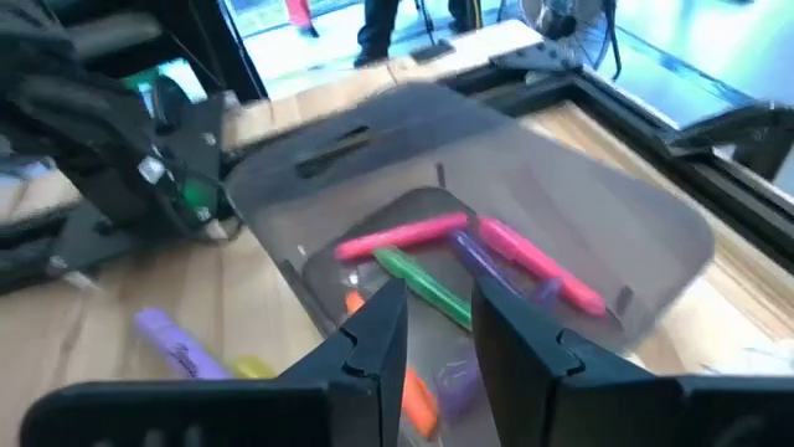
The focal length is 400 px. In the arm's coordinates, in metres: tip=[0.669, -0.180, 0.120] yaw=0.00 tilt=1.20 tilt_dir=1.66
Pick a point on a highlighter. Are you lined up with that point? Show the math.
Highlighter: pixel (412, 234)
Where the gripper would land if lowered vertically: (476, 435)
Error right in the picture ≈ -0.024 m
Error up in the picture ≈ 0.117 m
Picture right, in the arm's axes = (cos(yaw), sin(yaw)) = (cos(0.00), sin(0.00)) = (1.000, 0.000)
Picture up, in the arm's axes = (-sin(yaw), cos(yaw)) = (0.000, 1.000)
Move = error right · picture right + error up · picture up = -0.024 · (1.000, 0.000) + 0.117 · (0.000, 1.000) = (-0.024, 0.117) m
Goal = tip + move = (0.669, -0.180) + (-0.024, 0.117) = (0.645, -0.063) m
Distance to move = √((-0.024)² + 0.117²) = 0.119 m
Lined up (within 0.02 m)? 0.119 ≥ 0.02, so no
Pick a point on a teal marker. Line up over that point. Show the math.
Teal marker: pixel (395, 261)
Where the gripper would land if lowered vertically: (476, 435)
Error right in the picture ≈ -0.036 m
Error up in the picture ≈ 0.098 m
Picture right, in the arm's axes = (cos(yaw), sin(yaw)) = (cos(0.00), sin(0.00)) = (1.000, 0.000)
Picture up, in the arm's axes = (-sin(yaw), cos(yaw)) = (0.000, 1.000)
Move = error right · picture right + error up · picture up = -0.036 · (1.000, 0.000) + 0.098 · (0.000, 1.000) = (-0.036, 0.098) m
Goal = tip + move = (0.669, -0.180) + (-0.036, 0.098) = (0.633, -0.082) m
Distance to move = √((-0.036)² + 0.098²) = 0.104 m
Lined up already (within 0.02 m)? 0.104 ≥ 0.02, so no
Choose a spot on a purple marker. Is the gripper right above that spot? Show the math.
Purple marker: pixel (189, 359)
Where the gripper would land if lowered vertically: (476, 435)
Error right in the picture ≈ -0.148 m
Error up in the picture ≈ 0.042 m
Picture right, in the arm's axes = (cos(yaw), sin(yaw)) = (cos(0.00), sin(0.00)) = (1.000, 0.000)
Picture up, in the arm's axes = (-sin(yaw), cos(yaw)) = (0.000, 1.000)
Move = error right · picture right + error up · picture up = -0.148 · (1.000, 0.000) + 0.042 · (0.000, 1.000) = (-0.148, 0.042) m
Goal = tip + move = (0.669, -0.180) + (-0.148, 0.042) = (0.521, -0.138) m
Distance to move = √((-0.148)² + 0.042²) = 0.154 m
Lined up (within 0.02 m)? 0.154 ≥ 0.02, so no
